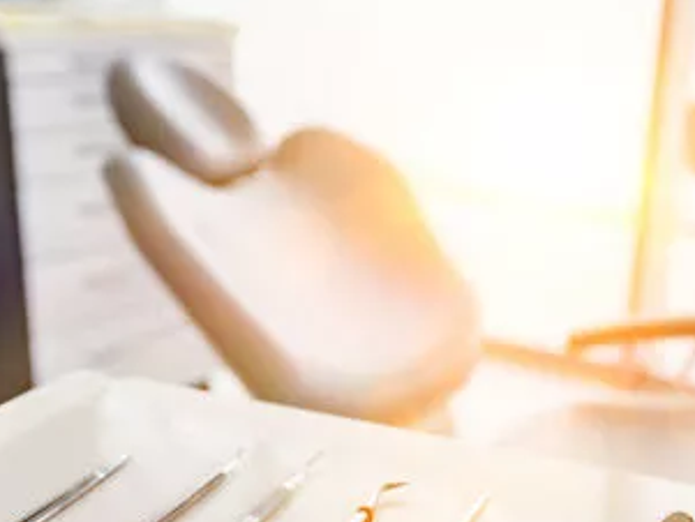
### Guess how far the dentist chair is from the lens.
2.63 m

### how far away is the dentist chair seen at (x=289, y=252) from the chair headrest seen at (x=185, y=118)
0.26 m

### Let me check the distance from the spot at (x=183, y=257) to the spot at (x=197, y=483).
0.65 m

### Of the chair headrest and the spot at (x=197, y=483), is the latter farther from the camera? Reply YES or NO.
NO

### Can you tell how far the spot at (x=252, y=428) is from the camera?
1.91 m

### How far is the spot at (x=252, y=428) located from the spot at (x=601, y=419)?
0.90 m

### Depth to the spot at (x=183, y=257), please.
2.37 m

